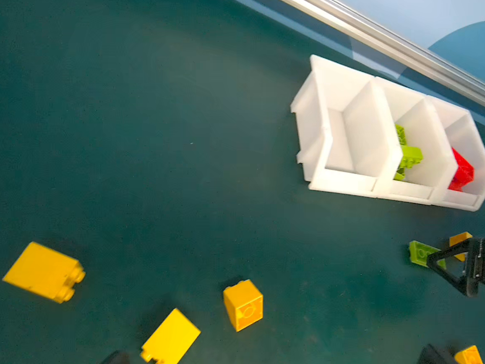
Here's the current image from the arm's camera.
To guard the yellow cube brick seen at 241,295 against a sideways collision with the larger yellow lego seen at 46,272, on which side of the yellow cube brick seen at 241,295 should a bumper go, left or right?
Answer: left
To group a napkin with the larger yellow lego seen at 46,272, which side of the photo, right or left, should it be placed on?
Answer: left
